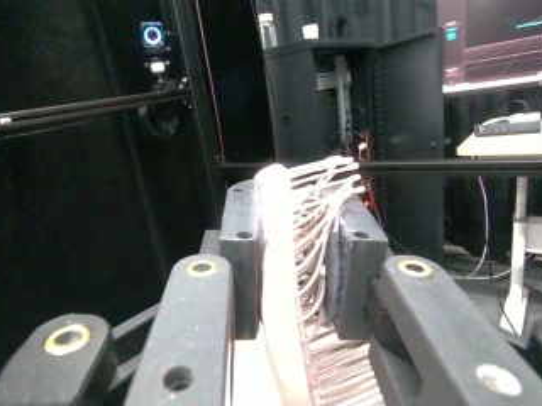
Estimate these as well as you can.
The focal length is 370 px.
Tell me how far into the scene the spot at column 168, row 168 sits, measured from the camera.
54.6 inches
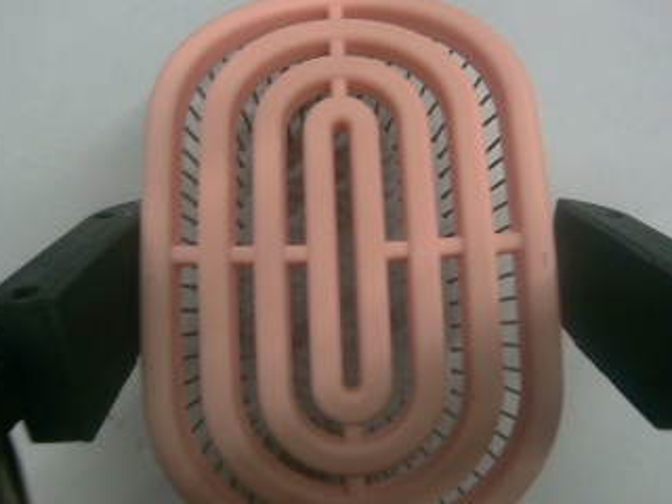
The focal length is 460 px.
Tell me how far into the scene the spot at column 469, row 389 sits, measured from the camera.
3.0 inches
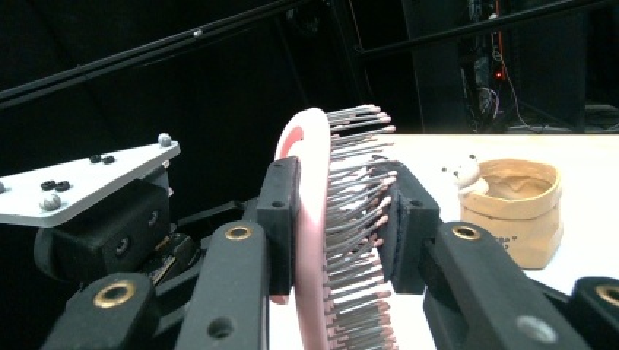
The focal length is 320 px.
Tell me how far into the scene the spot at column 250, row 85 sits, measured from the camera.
50.0 inches
